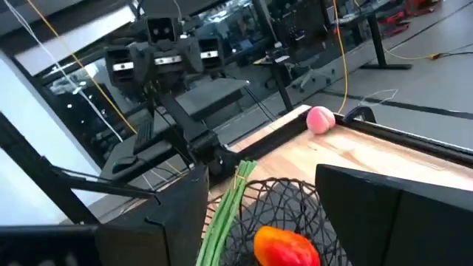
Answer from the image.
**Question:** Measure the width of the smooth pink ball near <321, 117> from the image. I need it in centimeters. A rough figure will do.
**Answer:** about 8cm

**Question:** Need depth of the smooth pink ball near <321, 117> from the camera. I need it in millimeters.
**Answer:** about 666mm

